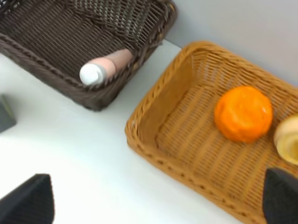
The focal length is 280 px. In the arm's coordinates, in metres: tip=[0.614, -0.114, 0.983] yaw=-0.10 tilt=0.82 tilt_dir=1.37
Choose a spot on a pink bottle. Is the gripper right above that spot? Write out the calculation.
Pink bottle: at (109, 65)
Spot straight below the gripper: (131, 222)
Error right in the picture ≈ -0.031 m
Error up in the picture ≈ 0.164 m
Picture right, in the arm's axes = (cos(yaw), sin(yaw)) = (cos(-0.10), sin(-0.10)) = (0.995, -0.100)
Picture up, in the arm's axes = (-sin(yaw), cos(yaw)) = (0.100, 0.995)
Move = error right * picture right + error up * picture up = -0.031 * (0.995, -0.100) + 0.164 * (0.100, 0.995) = (-0.014, 0.166) m
Target = tip + move = (0.614, -0.114) + (-0.014, 0.166) = (0.600, 0.052) m
Length of the move = sqrt((-0.014)^2 + 0.166^2) = 0.167 m
Lined up (within 0.02 m)? 0.167 >= 0.02, so no
